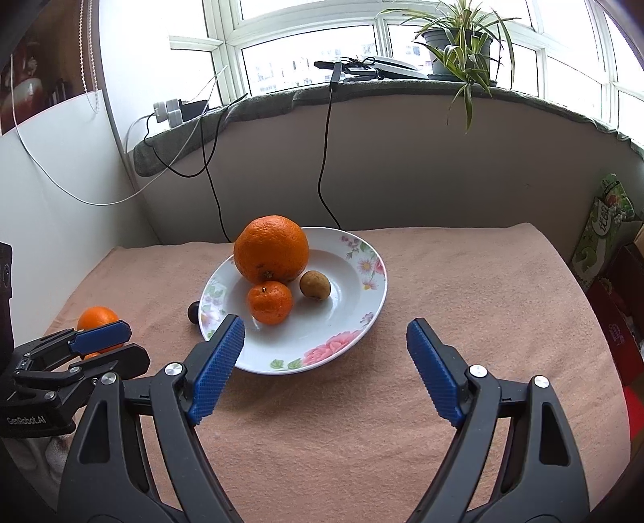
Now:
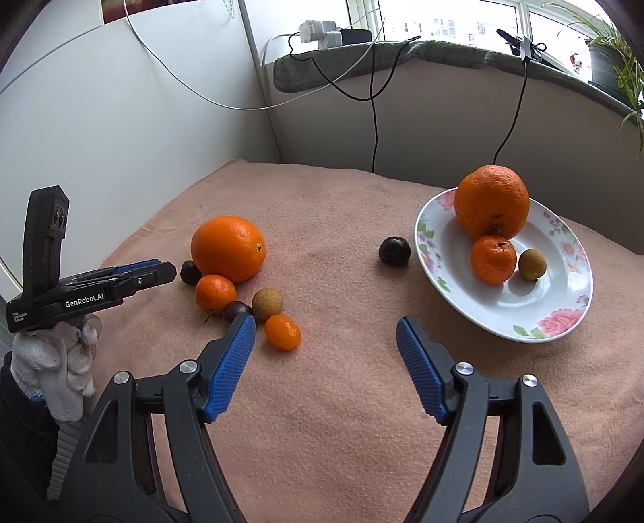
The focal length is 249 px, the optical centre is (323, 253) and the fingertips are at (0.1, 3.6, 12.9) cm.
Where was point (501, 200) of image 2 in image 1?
[259, 250]
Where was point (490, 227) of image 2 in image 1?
[261, 275]
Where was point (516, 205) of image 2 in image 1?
[275, 250]
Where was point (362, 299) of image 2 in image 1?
[179, 354]
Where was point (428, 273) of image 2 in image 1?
[201, 330]
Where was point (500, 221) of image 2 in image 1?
[266, 268]
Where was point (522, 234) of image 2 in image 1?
[318, 264]
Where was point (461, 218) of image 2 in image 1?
[241, 273]
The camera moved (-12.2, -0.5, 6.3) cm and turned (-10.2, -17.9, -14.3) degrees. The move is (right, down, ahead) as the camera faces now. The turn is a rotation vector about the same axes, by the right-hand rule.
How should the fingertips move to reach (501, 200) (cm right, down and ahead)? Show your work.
Same point in image 1: (259, 250)
Lens distortion: too large to triangulate
Estimated depth: about 15.6 cm
Right of the camera: about 14.1 cm
Down from the camera: about -4.3 cm
Offset = (right, down, depth) - fingertips = (14.1, -4.3, 15.6) - (0.1, 3.6, 12.9) = (14.0, -7.9, 2.7) cm
Is that point where the fingertips would close? no
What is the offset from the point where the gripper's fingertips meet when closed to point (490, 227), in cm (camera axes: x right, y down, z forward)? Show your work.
Same point in image 1: (261, 275)
Lens distortion: too large to triangulate
Estimated depth: about 17.1 cm
Right of the camera: about 13.8 cm
Down from the camera: about -2.2 cm
Offset = (right, down, depth) - fingertips = (13.8, -2.2, 17.1) - (0.1, 3.6, 12.9) = (13.7, -5.8, 4.2) cm
Is that point where the fingertips would close? no
